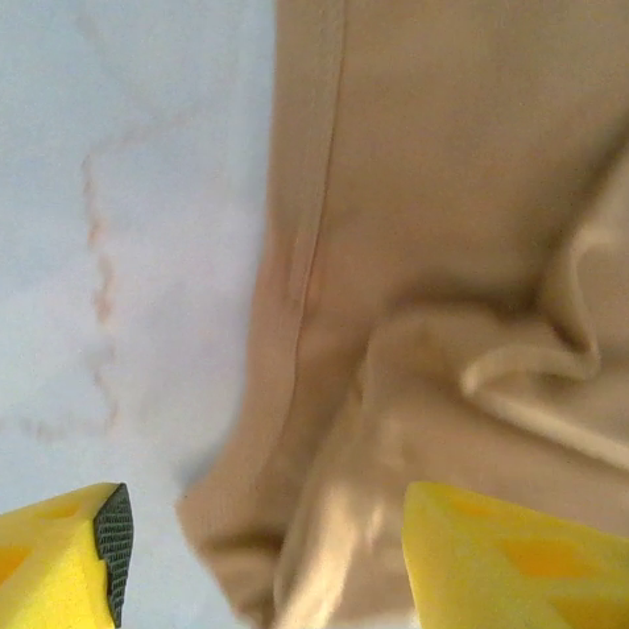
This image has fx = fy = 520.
Lining the jaws up with the tan shirt at (454, 265) requires a translation of 4.3 centimetres right and 3.1 centimetres up.
The tan shirt at (454, 265) lies at roughly 11.7 centimetres from the camera.
